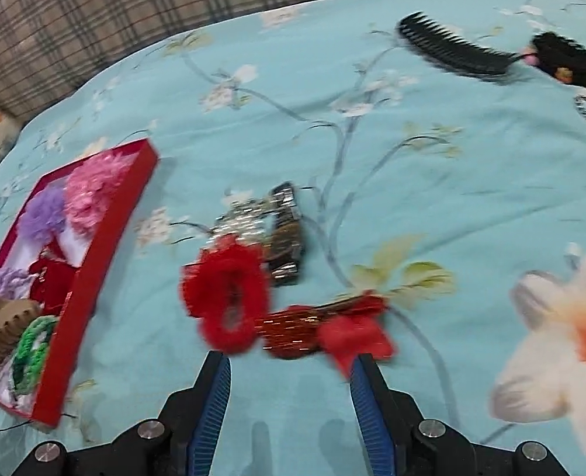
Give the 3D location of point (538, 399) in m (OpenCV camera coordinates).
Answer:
(0.097, 0.061, 0.106)

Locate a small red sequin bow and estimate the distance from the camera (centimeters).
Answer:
[326,326], 15.9 centimeters

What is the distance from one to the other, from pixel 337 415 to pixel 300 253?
103mm

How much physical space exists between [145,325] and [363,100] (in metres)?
0.249

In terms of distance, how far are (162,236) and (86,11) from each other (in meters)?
0.450

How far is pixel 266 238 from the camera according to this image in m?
0.242

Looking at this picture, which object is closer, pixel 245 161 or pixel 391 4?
pixel 245 161

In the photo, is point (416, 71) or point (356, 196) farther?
point (416, 71)

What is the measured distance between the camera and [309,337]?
0.165 meters

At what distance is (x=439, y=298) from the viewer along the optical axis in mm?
160

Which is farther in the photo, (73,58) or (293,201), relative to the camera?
(73,58)

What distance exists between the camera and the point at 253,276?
20.3cm

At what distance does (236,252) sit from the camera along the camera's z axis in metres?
0.207

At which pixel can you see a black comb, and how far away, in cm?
[449, 46], 27.2 cm

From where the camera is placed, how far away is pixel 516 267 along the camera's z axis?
152 millimetres

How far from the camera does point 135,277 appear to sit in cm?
26.9

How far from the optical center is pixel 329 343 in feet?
0.507

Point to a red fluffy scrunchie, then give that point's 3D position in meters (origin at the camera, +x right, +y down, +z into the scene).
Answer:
(227,297), at (-0.037, 0.033, 0.198)

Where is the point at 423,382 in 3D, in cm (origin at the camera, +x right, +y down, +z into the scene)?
(5.5, 5.9, 13.4)

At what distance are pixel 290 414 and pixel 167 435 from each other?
0.089 meters
